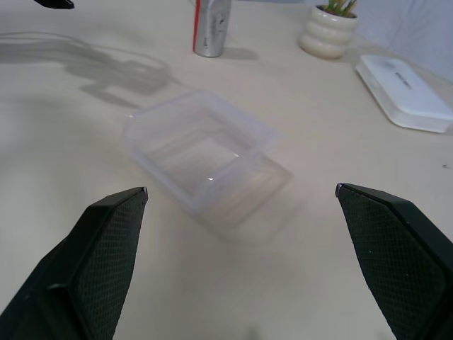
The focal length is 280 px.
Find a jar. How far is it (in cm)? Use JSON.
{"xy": [211, 26], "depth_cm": 43.1}
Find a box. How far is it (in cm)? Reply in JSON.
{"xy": [202, 159], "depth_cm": 27.7}
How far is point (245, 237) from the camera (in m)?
0.220
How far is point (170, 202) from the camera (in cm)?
23.1
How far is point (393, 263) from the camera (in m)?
0.070
